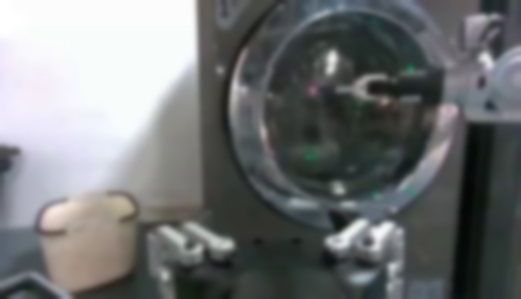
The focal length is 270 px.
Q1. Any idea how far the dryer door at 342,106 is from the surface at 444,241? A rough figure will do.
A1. about 47 cm

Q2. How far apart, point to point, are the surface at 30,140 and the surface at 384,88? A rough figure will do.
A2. about 174 cm

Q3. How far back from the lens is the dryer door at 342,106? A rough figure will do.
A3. about 64 cm

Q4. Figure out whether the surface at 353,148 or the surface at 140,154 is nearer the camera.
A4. the surface at 353,148

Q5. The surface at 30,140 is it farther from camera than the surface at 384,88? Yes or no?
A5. yes

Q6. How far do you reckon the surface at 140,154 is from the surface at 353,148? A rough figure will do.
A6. about 121 cm

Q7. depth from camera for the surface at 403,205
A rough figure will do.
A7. about 64 cm

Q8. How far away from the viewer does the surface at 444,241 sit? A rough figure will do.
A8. about 72 cm

